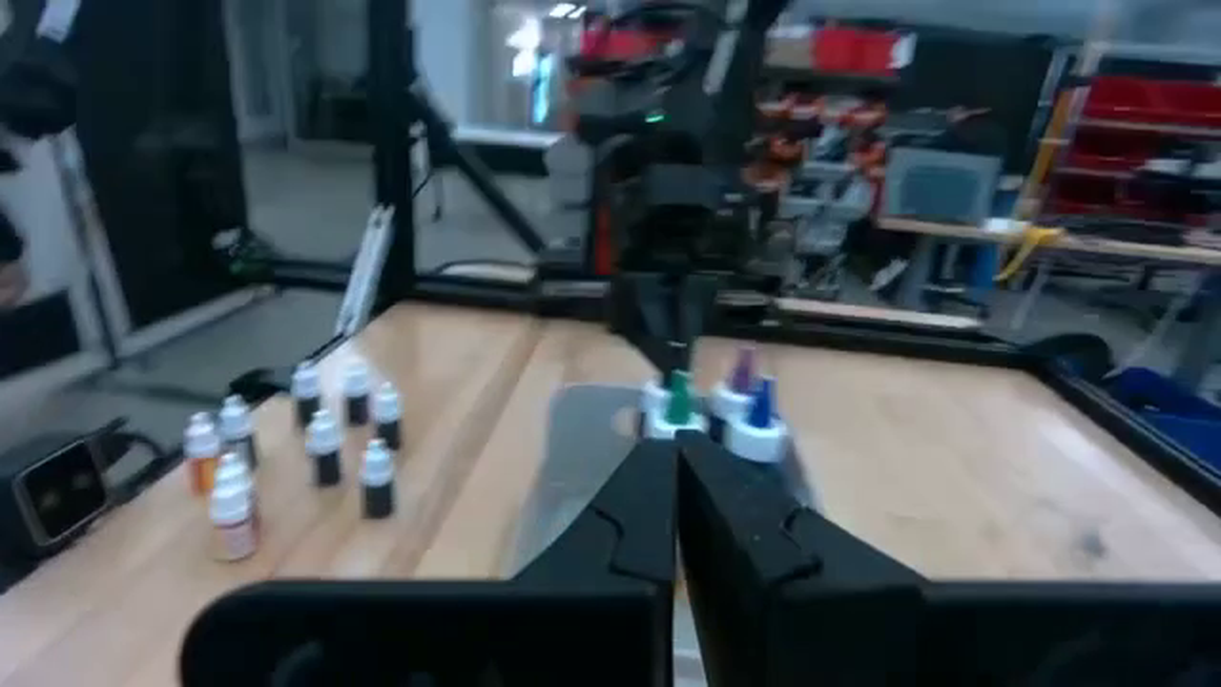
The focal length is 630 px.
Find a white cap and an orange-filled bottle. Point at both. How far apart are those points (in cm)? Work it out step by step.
White cap: at (378, 464), depth ≈ 35.9 cm
Orange-filled bottle: at (201, 439), depth ≈ 36.6 cm
Difference across the image ≈ 10.9 cm
Depth difference = 36.6 − 35.9 = 0.7 cm
Straight-line distance = √(difference across the image² + depth difference²) = √(10.9² + 0.7²) = 10.9 cm
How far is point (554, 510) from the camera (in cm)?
38.0
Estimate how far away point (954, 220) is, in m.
2.013
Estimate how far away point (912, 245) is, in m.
2.252
